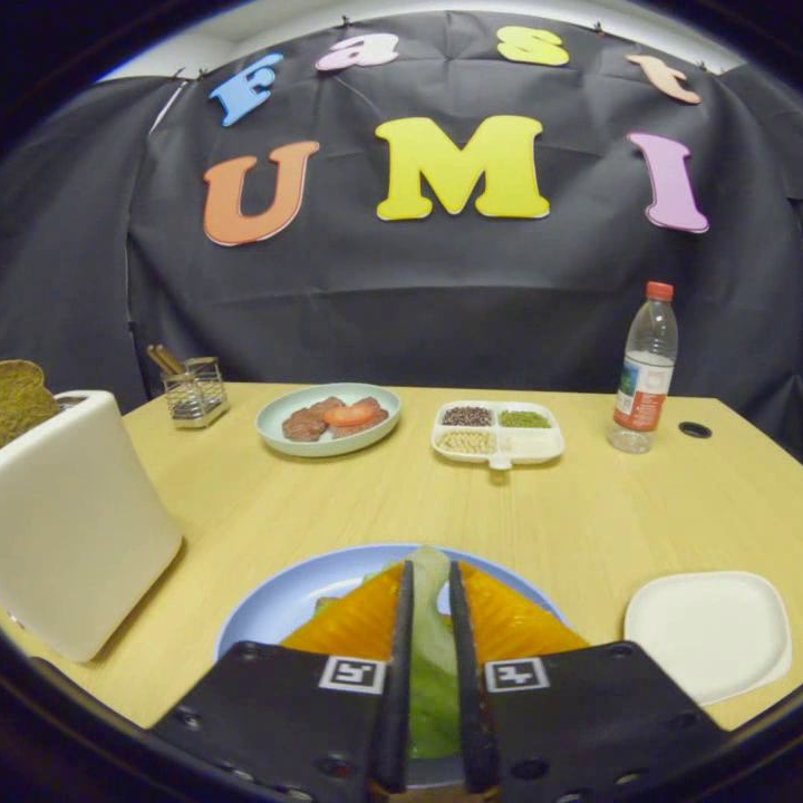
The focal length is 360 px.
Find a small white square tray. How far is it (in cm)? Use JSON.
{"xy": [526, 444], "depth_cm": 42.4}
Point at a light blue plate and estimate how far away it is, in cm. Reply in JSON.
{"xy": [273, 611], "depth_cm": 17.9}
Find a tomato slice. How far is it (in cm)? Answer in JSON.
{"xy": [342, 416], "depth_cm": 47.9}
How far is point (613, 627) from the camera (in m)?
0.180
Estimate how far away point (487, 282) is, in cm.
67.4
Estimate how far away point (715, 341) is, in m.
0.657
